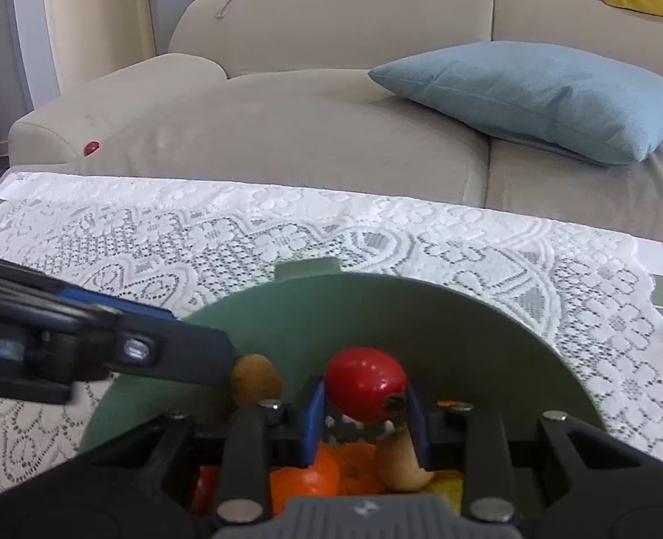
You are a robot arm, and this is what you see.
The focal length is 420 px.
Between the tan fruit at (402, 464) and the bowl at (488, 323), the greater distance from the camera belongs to the bowl.
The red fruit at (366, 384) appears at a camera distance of 13.7 centimetres.
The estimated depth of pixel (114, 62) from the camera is 237.0 centimetres.
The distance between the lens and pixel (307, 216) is 42.3 centimetres.
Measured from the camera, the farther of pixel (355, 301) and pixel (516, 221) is pixel (516, 221).
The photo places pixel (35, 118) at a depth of 77.1 centimetres.
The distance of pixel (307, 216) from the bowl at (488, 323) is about 27.2 centimetres.
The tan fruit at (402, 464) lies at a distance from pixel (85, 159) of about 80.9 centimetres.
